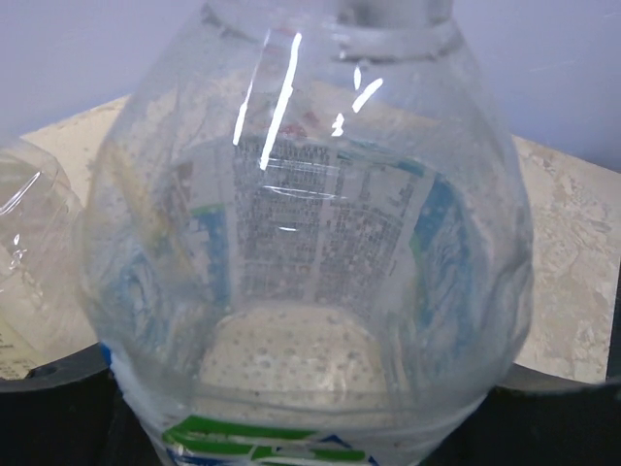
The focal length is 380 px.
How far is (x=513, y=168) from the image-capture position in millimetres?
529

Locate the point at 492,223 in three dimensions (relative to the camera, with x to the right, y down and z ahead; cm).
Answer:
(20.7, -1.5, 44.3)

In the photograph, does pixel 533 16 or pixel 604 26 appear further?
pixel 533 16

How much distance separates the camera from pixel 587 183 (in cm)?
51.7

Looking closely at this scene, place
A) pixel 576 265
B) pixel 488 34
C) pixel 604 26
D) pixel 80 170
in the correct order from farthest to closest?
pixel 488 34
pixel 604 26
pixel 80 170
pixel 576 265

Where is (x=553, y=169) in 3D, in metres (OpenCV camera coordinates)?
(0.338, -0.095, 0.535)

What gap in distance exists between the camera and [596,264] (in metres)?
0.408

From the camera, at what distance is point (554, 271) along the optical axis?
0.396 metres

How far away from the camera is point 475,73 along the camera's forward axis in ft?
1.985

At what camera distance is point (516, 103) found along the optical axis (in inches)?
24.01

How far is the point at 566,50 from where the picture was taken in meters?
0.536

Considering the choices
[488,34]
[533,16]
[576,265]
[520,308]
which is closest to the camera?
[520,308]

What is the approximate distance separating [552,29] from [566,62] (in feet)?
0.167

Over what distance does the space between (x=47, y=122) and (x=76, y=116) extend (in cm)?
3.8

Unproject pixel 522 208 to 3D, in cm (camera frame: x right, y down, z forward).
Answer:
(25.6, -3.5, 46.7)

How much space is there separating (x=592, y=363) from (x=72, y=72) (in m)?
0.697

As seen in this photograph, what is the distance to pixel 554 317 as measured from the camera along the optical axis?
35.4 cm

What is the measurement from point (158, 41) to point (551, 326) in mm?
667

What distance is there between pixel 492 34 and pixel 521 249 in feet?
1.188

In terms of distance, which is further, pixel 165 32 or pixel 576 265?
pixel 165 32

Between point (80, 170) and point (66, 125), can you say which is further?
point (66, 125)

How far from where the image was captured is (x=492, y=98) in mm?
620

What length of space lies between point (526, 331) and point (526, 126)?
419 mm
